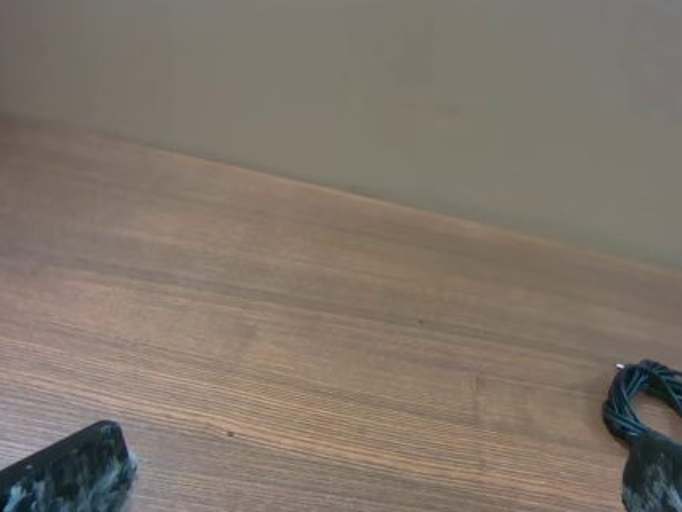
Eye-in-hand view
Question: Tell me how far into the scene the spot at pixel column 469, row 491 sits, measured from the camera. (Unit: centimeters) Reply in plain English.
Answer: From the viewpoint of this photo, the spot at pixel column 469, row 491 is 28.6 cm away.

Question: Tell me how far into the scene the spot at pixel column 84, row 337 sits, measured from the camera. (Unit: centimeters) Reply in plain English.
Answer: From the viewpoint of this photo, the spot at pixel column 84, row 337 is 34.2 cm away.

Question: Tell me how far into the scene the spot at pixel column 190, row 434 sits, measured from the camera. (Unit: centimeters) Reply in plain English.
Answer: From the viewpoint of this photo, the spot at pixel column 190, row 434 is 29.2 cm away.

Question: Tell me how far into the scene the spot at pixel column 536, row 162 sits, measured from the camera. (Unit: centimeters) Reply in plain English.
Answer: From the viewpoint of this photo, the spot at pixel column 536, row 162 is 58.2 cm away.

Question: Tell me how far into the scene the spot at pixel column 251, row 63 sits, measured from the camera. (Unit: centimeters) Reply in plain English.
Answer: From the viewpoint of this photo, the spot at pixel column 251, row 63 is 57.4 cm away.

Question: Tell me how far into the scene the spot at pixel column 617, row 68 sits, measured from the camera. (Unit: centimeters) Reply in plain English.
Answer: From the viewpoint of this photo, the spot at pixel column 617, row 68 is 52.2 cm away.

